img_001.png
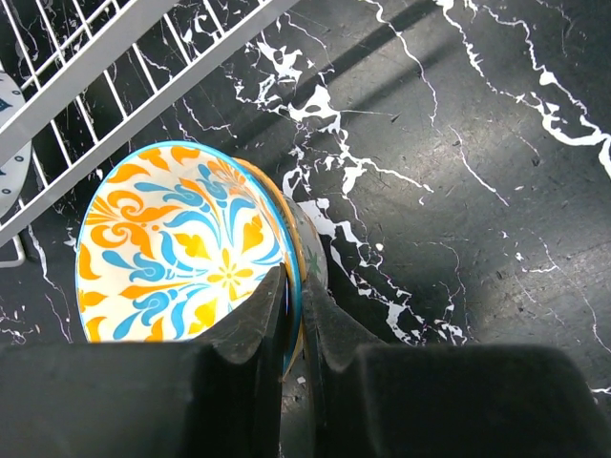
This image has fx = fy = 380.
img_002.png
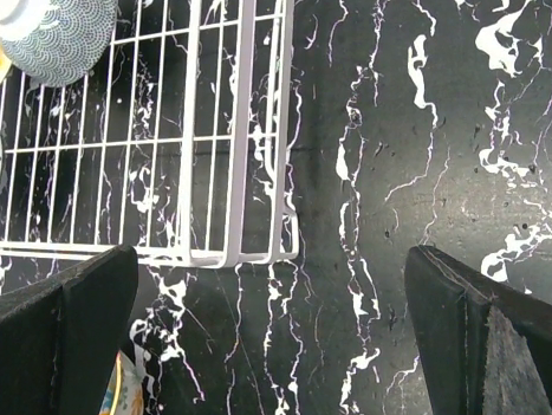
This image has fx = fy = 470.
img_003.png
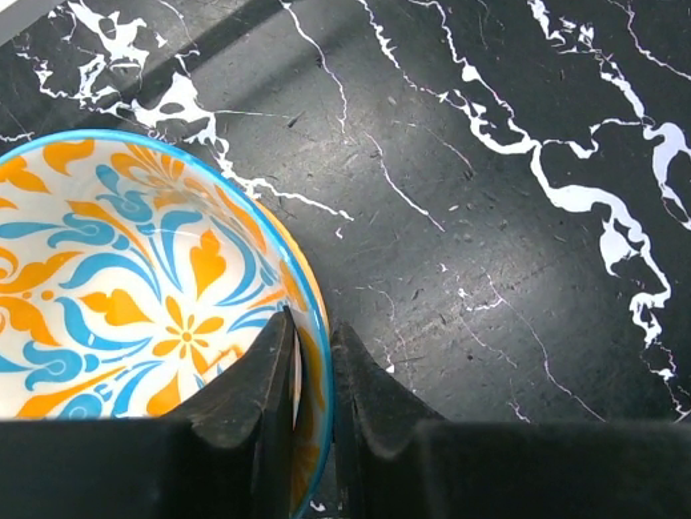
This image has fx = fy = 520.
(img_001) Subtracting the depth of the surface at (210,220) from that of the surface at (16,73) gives twelve centimetres.
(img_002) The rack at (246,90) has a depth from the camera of twenty-six centimetres.
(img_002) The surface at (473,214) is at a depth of thirty centimetres.
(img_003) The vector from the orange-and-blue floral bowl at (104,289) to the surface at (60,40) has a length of eleven centimetres.
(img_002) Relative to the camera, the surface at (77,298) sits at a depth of eleven centimetres.
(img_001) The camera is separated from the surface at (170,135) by twenty-seven centimetres.
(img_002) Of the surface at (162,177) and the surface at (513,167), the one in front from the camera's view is the surface at (513,167).
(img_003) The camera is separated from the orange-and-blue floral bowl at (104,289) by seventeen centimetres.
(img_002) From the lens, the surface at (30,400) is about nine centimetres away.
